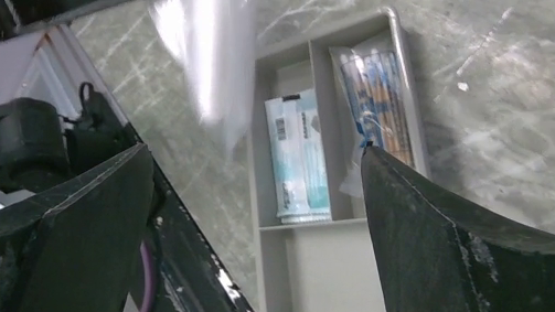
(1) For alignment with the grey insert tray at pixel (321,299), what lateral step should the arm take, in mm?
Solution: Right by 44 mm
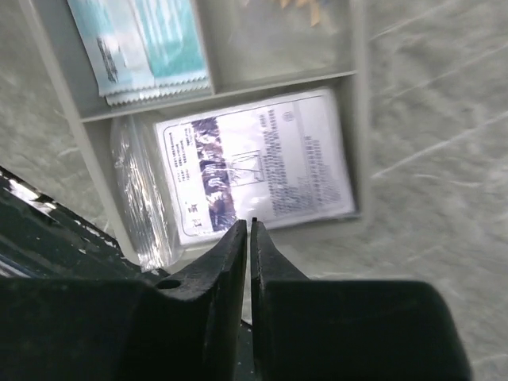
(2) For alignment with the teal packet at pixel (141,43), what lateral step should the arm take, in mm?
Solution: Left by 56 mm
